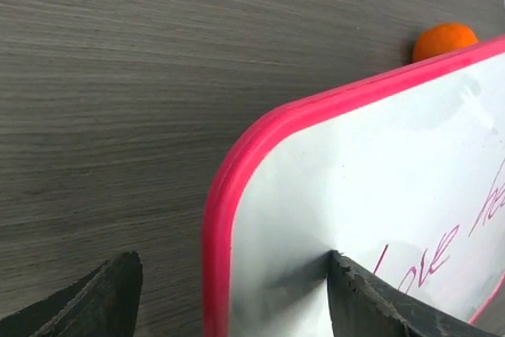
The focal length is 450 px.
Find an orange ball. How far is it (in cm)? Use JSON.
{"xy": [448, 37], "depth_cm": 47.1}
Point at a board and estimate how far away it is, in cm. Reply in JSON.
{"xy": [415, 170], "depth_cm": 16.8}
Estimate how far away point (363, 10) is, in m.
0.447
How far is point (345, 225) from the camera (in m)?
0.146
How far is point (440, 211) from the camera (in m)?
0.212
